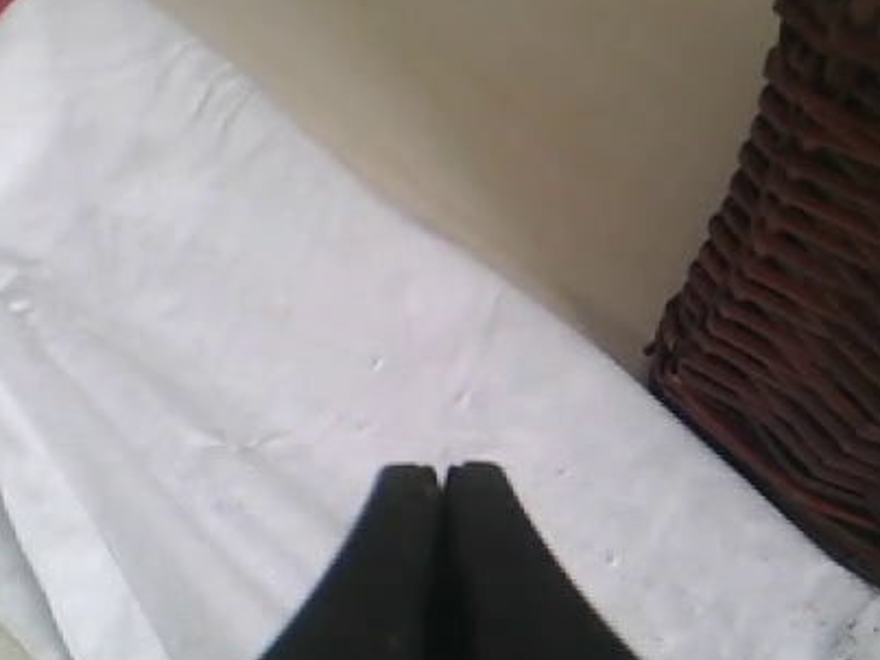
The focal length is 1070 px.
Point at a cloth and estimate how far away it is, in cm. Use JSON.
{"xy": [119, 335], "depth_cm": 39.1}
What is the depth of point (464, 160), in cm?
43.0
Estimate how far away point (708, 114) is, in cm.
44.1
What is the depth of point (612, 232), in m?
0.416
